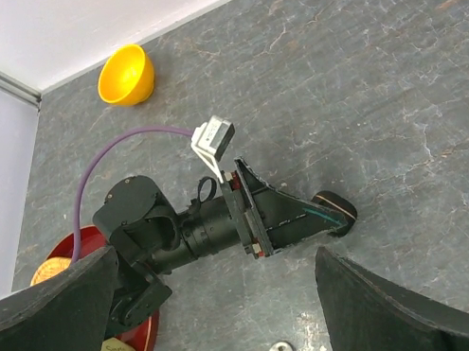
Question: Does the red tray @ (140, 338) lie left or right of the jaws?
Answer: left

Question: The red tray: still ahead of the fingertips after they advance 5.8 centimetres in the direction they face? Reply YES or NO.
Answer: YES

